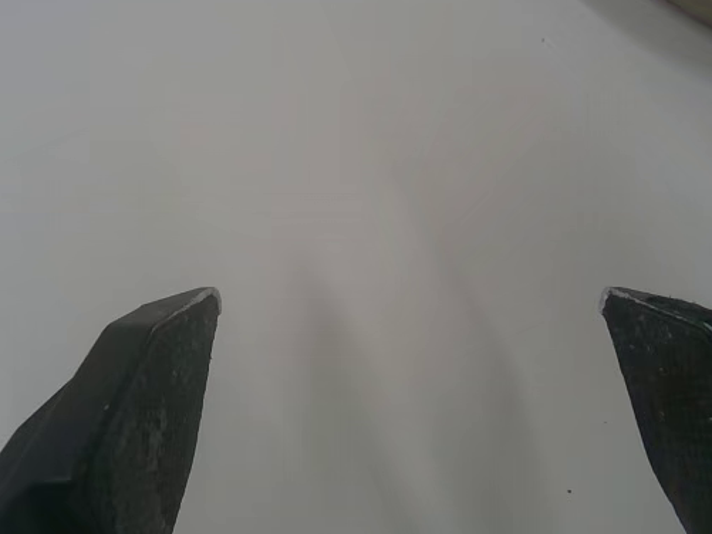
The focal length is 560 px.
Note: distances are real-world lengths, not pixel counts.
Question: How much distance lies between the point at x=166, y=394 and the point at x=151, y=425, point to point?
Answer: 0.6 cm

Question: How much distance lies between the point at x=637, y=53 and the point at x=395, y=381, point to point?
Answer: 11.5 cm

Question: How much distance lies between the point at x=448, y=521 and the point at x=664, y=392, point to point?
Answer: 7.6 cm

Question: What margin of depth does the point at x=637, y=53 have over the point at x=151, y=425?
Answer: 8.6 cm

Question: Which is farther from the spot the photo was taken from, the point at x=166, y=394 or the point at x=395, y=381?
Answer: The point at x=395, y=381

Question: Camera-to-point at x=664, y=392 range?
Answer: 8.2 cm

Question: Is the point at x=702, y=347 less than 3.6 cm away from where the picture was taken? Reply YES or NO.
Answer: NO

